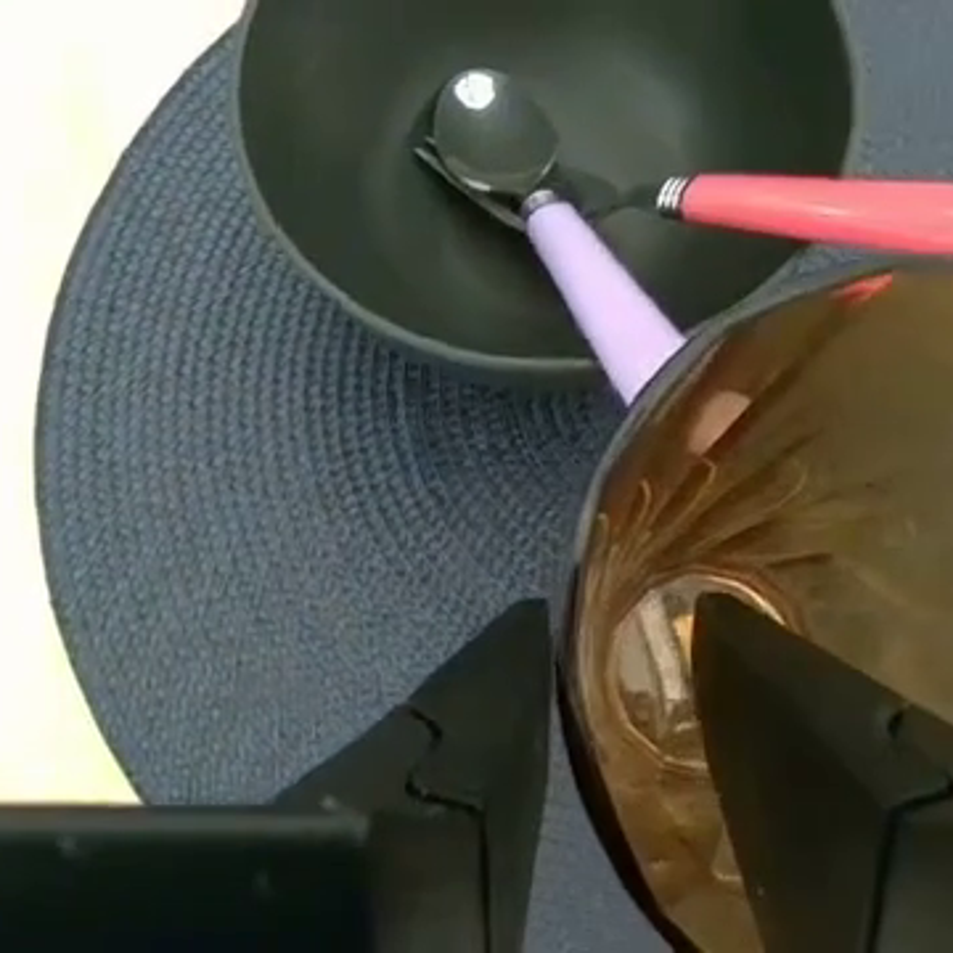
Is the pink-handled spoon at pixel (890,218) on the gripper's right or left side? right
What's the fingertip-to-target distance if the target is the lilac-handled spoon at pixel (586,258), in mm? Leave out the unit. 105
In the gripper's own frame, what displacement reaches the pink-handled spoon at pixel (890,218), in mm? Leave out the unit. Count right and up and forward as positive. [56, 46, 71]
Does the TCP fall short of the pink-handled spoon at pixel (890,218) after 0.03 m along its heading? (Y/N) Y.
